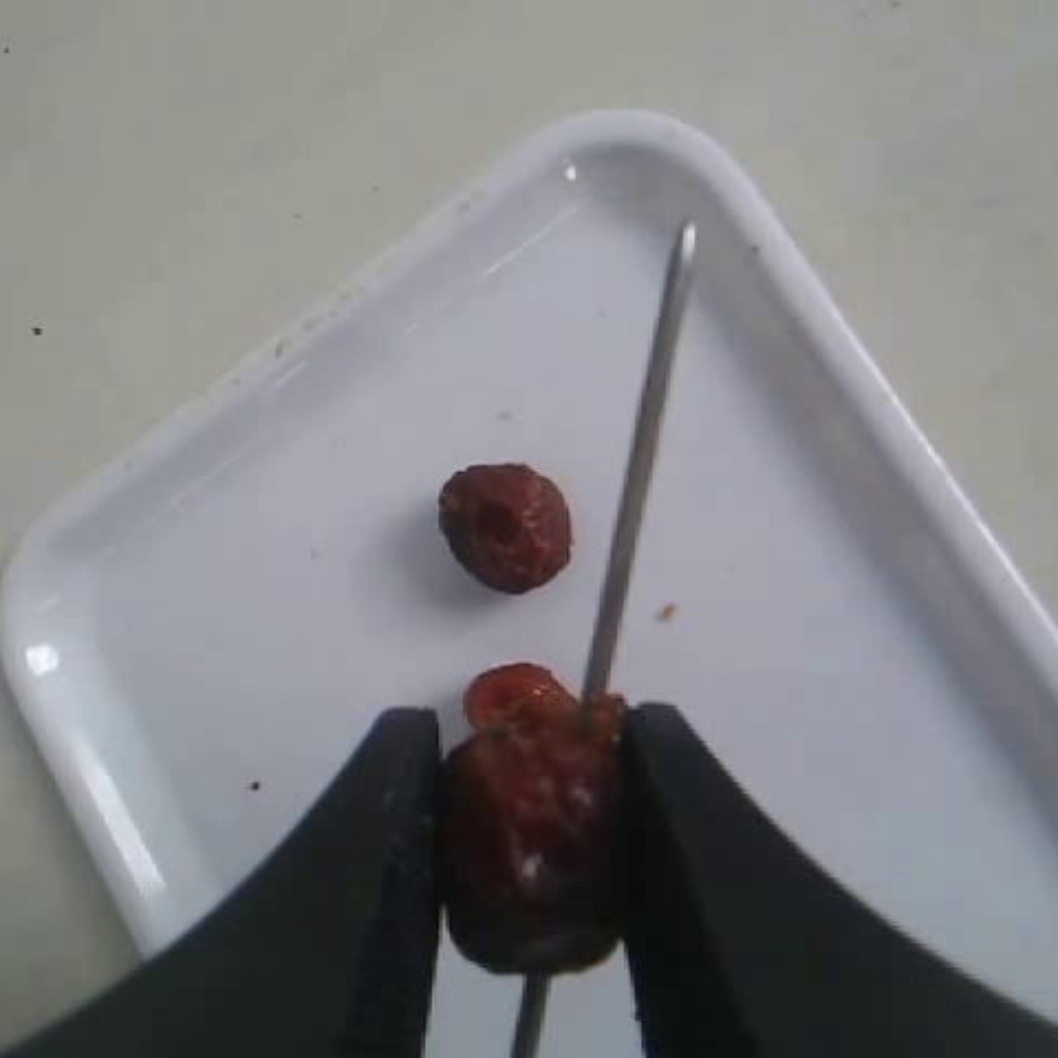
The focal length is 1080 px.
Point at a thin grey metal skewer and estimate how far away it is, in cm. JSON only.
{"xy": [682, 258], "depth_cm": 20.8}
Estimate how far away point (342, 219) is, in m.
0.233
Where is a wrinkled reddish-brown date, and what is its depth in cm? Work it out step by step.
Pixel: (530, 821)
Edge pixels: (441, 818), (618, 820)
Size in the image = sqrt((618 - 441)^2 + (820 - 818)^2) = 177 px
Real size: about 1.7 cm
Depth = focal length * real size / size in the image = 1080 * 1.7 / 177 = 10.4 cm
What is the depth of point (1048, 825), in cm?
19.1
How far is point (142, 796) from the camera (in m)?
0.250
